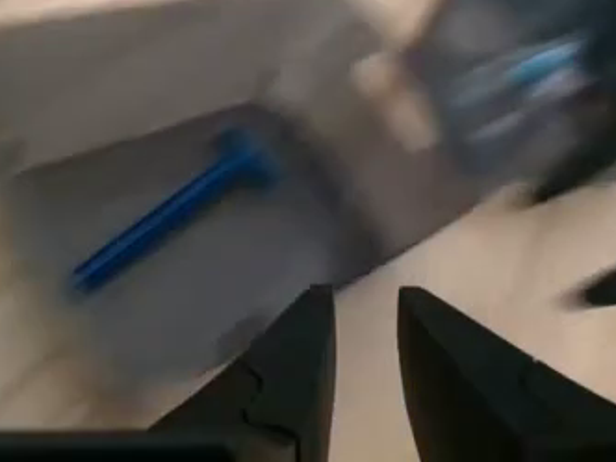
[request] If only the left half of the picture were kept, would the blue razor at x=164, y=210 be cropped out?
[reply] no
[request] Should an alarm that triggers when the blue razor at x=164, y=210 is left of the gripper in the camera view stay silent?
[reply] no
